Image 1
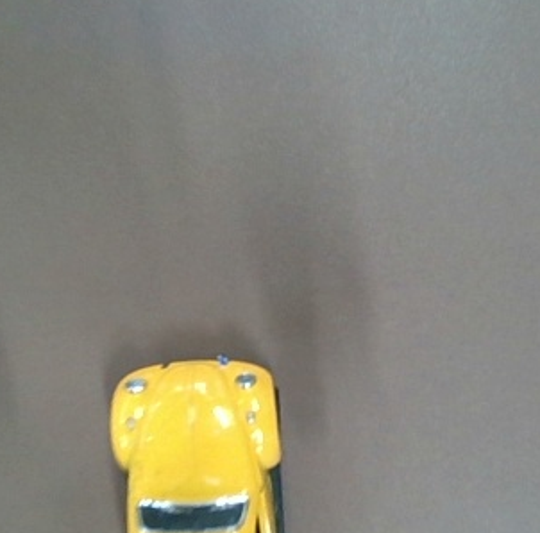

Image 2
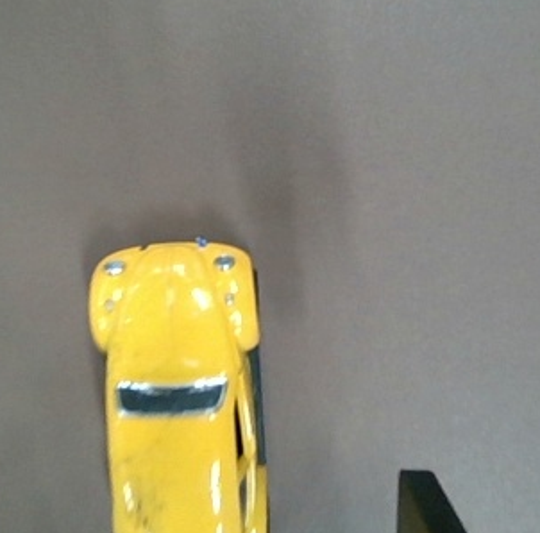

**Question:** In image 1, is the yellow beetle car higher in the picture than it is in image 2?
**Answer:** no

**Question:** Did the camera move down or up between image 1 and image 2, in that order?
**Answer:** down

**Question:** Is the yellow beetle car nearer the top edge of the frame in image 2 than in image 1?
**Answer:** yes

